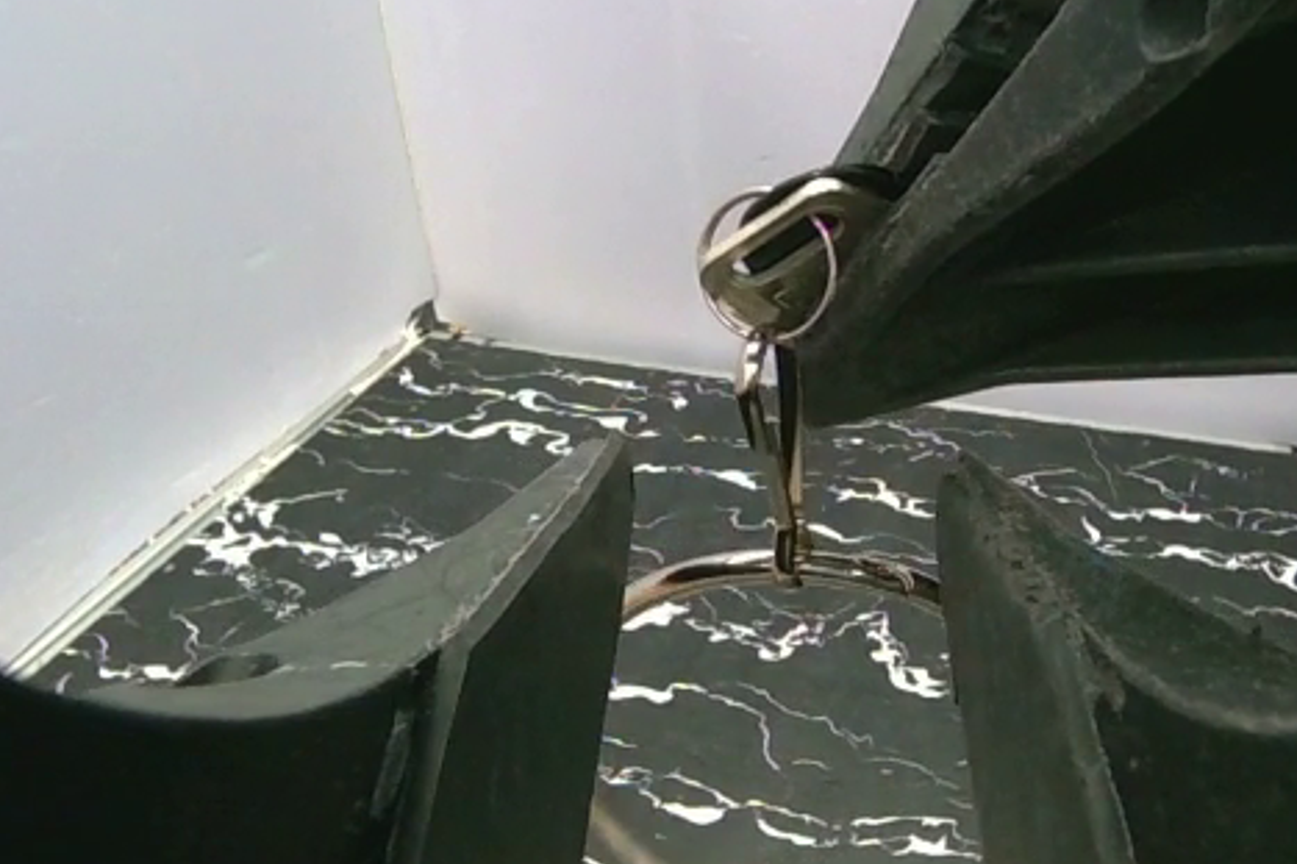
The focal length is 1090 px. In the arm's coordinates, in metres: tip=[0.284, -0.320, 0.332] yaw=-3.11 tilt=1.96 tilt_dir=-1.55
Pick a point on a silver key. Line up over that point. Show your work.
Silver key: pixel (756, 259)
Spot straight below the gripper: (777, 478)
Offset right in the picture ≈ -0.001 m
Offset up in the picture ≈ -0.005 m (as if seen from straight overhead; perspective puts the point's pixel above the landing spot)
Picture right, in the arm's axes = (cos(yaw), sin(yaw)) = (cos(-3.11), sin(-3.11)) = (-1.000, -0.032)
Picture up, in the arm's axes = (-sin(yaw), cos(yaw)) = (0.032, -1.000)
Move = offset right × picture right + offset up × picture up = -0.001 × (-1.000, -0.032) + (-0.005) × (0.032, -1.000) = (0.001, 0.005) m
Target = tip + move = (0.284, -0.320) + (0.001, 0.005) = (0.285, -0.315) m
Length of the move = √(0.001² + 0.005²) = 0.005 m
Lined up already (within 0.02 m)? 0.005 < 0.02, so yes
